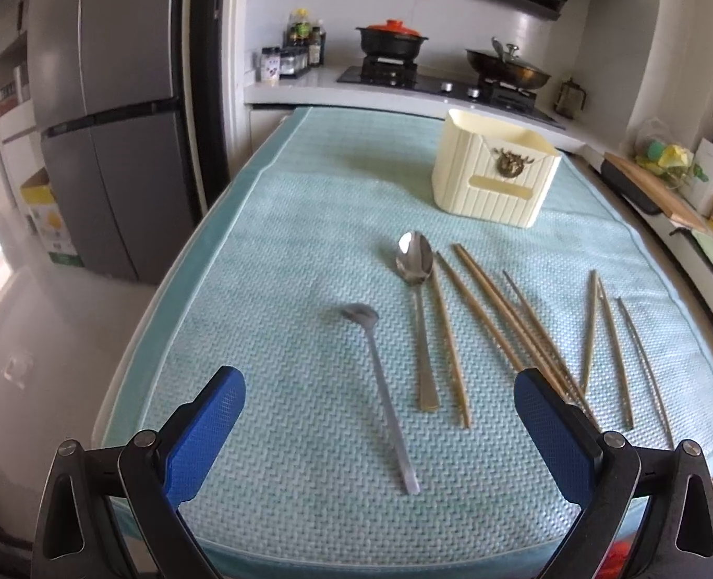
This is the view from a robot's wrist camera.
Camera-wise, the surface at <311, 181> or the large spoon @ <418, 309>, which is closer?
Of the surface at <311, 181> and the large spoon @ <418, 309>, the one in front from the camera's view is the large spoon @ <418, 309>.
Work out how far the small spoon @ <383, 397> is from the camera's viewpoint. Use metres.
Along the camera's viewing axis, the small spoon @ <383, 397> is 0.234 m out.
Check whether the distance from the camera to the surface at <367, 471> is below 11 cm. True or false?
False
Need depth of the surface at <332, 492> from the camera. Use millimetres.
The surface at <332, 492> sits 185 mm from the camera.
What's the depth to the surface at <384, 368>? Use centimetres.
The surface at <384, 368> is at a depth of 26.0 cm.
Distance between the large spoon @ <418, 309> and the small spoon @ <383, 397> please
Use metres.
Taking depth into account, the large spoon @ <418, 309> and the small spoon @ <383, 397> are 0.101 m apart.
